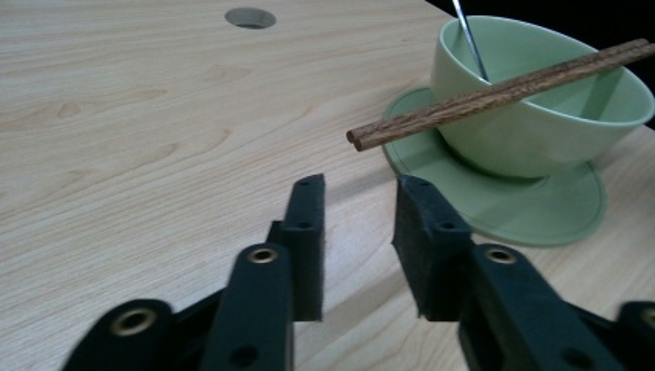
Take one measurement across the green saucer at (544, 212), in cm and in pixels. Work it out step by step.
Physical span ≈ 13.7 cm
Edges: (395, 171), (601, 214)
Span in pixels = √((601 − 395)² + (214 − 171)²) = 210 px
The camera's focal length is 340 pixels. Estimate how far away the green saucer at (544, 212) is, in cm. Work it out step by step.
Depth = focal length × physical span / span in pixels = 340 × 13.7 / 210 = 22.2 cm
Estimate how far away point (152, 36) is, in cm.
28.3
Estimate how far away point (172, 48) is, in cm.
27.5
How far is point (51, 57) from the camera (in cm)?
24.2
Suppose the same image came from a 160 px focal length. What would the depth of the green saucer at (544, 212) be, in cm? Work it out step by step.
Depth = focal length × physical span / span in pixels = 160 × 13.7 / 210 = 10.4 cm
